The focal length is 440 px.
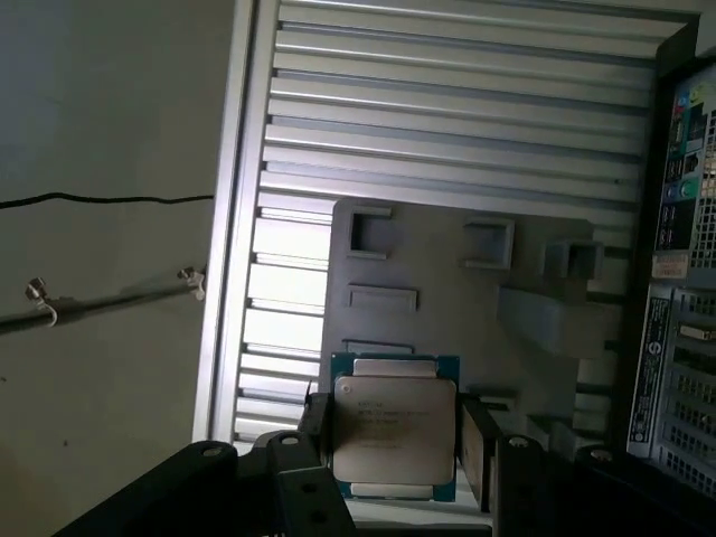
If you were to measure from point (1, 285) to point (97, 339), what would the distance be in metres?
0.315

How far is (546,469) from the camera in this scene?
0.111m

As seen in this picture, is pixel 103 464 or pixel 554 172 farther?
pixel 103 464

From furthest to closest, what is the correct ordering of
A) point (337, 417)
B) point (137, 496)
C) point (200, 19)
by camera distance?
point (200, 19) > point (337, 417) > point (137, 496)

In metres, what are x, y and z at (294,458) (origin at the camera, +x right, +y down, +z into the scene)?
(-0.016, 0.045, 0.107)

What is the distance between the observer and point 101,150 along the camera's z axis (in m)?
1.240

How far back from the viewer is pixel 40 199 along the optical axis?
49.34 inches

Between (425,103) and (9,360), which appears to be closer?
(425,103)

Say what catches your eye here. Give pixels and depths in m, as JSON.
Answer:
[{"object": "cpu", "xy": [394, 431], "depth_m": 0.155}]

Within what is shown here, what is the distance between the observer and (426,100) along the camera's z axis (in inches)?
14.59

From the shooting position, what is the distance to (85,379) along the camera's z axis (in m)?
1.267

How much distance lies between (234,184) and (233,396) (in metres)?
0.185

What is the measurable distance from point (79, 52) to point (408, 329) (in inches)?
54.13

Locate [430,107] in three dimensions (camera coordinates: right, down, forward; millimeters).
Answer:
(60, -140, 371)

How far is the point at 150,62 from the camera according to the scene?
1231 millimetres

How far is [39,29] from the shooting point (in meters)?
1.237

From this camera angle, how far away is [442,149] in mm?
372

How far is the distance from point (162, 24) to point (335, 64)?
3.717ft
